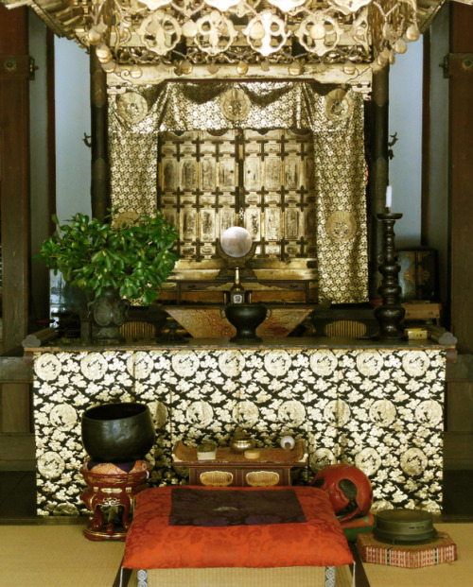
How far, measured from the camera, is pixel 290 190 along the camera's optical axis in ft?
24.3

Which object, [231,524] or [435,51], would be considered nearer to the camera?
[231,524]

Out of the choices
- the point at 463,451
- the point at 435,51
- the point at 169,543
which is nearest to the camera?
the point at 169,543

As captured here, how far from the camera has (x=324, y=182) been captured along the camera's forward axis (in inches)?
278

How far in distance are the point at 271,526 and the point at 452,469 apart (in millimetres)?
2480

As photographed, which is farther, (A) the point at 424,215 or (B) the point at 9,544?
(A) the point at 424,215

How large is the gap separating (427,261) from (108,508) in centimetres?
409

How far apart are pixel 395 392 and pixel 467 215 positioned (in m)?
2.08

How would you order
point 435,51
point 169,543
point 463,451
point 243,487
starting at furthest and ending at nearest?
1. point 435,51
2. point 463,451
3. point 243,487
4. point 169,543

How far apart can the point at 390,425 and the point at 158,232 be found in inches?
61.5

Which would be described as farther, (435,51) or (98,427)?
(435,51)

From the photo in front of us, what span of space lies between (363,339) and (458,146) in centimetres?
213

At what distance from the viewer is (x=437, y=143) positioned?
6.48 m

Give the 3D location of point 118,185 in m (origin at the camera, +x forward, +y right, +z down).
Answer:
(6.96, -1.16, -1.06)

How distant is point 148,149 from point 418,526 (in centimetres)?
490

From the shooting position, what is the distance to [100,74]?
6770 mm

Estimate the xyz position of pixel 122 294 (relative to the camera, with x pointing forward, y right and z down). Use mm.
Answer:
(3654, -589, 5)

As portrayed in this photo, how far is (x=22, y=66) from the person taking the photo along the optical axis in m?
5.16

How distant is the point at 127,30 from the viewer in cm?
343

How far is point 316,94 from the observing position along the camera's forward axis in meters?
6.91

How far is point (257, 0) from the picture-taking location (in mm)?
3523

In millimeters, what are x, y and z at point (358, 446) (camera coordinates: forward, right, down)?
(3627, 623, 786)

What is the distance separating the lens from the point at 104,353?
3.61 meters
